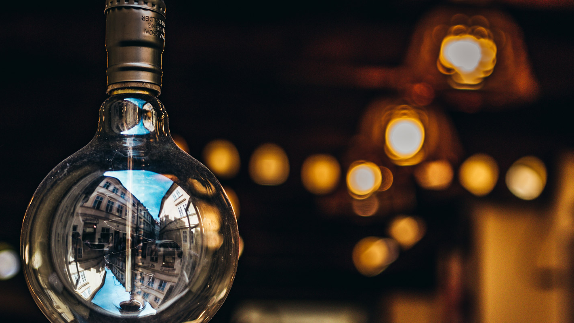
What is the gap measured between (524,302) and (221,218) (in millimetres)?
9773

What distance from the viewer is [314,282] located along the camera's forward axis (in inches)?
732

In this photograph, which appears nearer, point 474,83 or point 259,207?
point 474,83

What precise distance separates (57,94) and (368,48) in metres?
2.78

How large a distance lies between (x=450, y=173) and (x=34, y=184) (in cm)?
653

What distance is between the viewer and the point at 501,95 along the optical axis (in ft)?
13.4

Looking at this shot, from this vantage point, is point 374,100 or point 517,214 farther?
point 517,214

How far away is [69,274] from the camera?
0.77 metres

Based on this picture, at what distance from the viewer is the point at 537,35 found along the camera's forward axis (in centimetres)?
621

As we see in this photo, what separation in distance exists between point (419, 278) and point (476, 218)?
634 cm

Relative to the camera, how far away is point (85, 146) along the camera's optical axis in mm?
816

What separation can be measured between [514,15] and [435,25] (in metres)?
2.22

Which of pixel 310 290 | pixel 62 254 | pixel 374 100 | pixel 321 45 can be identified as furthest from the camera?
pixel 310 290

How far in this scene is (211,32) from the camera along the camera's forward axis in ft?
19.9

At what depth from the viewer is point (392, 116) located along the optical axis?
4.53 meters

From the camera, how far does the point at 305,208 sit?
12.4 meters

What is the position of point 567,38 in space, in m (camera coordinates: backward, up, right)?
(-6.24, 0.73, 1.67)

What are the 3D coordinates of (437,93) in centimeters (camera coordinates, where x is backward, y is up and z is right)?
(-440, 28, 63)

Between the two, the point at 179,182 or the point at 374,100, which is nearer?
the point at 179,182

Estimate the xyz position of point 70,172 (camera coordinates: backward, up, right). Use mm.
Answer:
(-796, -8, -162)

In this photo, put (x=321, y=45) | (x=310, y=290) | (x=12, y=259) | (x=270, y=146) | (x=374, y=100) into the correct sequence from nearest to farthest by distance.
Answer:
(x=321, y=45)
(x=374, y=100)
(x=270, y=146)
(x=12, y=259)
(x=310, y=290)

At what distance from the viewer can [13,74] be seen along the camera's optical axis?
303 inches

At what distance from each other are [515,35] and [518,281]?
664cm
